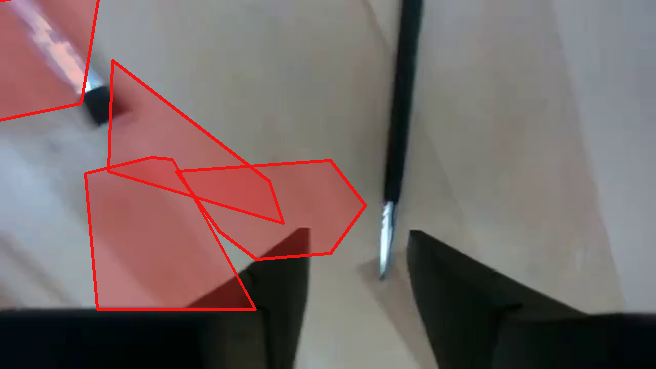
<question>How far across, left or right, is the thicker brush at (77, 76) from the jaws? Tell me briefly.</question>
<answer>It's 0.091 m left.</answer>
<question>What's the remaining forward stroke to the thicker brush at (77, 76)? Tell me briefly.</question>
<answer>That'd be 0.016 m.</answer>
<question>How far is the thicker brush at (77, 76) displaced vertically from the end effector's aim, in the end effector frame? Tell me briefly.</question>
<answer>Jog 0.051 m up.</answer>
